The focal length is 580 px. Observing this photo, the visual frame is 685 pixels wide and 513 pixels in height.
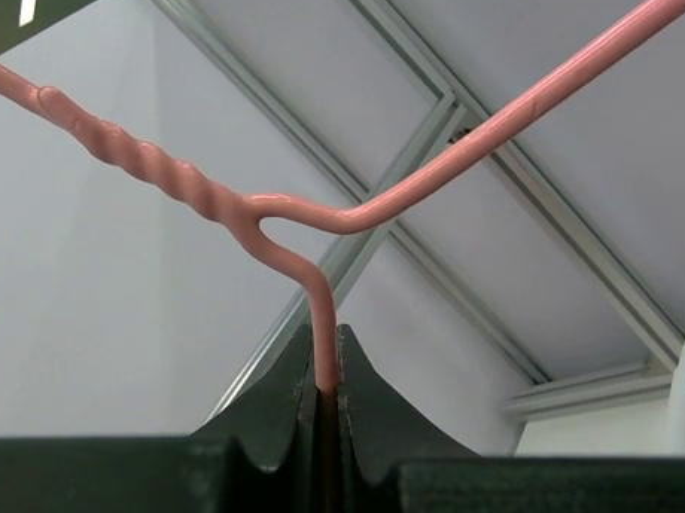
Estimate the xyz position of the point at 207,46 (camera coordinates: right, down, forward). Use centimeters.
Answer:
(-20.9, -32.4, 89.4)

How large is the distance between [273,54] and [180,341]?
0.445 m

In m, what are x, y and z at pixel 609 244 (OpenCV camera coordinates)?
(0.326, -0.014, 0.718)

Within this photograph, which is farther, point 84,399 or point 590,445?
point 590,445

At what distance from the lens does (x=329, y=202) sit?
940mm

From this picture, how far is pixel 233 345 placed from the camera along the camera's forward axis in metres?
0.772

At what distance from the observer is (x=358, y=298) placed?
2.957ft

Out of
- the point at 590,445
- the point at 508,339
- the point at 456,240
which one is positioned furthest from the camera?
the point at 508,339

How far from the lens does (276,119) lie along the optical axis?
927 mm

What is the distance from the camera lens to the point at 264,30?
0.849 meters

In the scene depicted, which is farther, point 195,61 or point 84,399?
point 195,61

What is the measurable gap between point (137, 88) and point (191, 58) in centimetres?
11.2

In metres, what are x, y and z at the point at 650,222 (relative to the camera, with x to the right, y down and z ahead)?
(0.381, -0.042, 0.732)

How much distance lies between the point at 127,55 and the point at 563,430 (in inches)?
33.64

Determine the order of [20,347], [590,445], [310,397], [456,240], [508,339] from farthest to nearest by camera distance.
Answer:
[508,339], [456,240], [590,445], [20,347], [310,397]

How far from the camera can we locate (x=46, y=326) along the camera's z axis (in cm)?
65.3

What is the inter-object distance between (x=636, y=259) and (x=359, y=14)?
1.504 feet

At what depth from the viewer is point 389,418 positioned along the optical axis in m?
0.086

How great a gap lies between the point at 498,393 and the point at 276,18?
69.7 cm

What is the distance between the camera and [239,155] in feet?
2.873

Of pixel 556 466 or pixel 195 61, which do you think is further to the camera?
pixel 195 61

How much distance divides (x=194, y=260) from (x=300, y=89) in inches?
12.36

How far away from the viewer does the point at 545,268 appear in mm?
874
